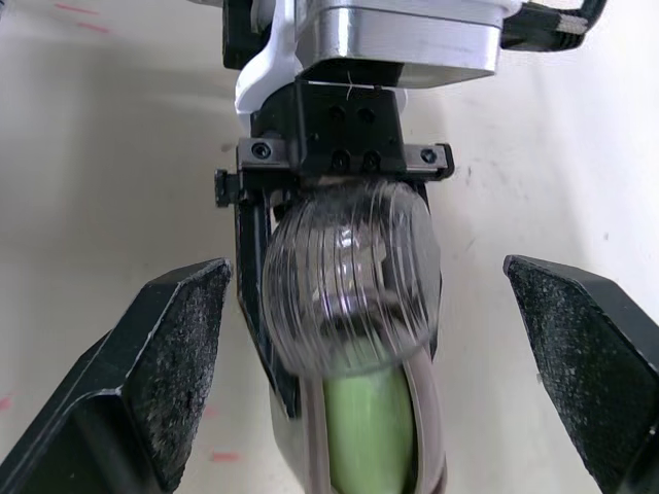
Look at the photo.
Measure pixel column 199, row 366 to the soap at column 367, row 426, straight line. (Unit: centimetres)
~4.4 cm.
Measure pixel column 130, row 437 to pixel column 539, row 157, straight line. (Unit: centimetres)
~27.3 cm.
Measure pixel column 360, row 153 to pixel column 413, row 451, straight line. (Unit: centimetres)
~8.1 cm.
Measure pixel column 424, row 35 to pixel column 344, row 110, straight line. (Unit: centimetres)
~3.4 cm.
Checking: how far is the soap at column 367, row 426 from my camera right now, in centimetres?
~9.8 cm.
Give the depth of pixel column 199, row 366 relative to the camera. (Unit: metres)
~0.080 m.
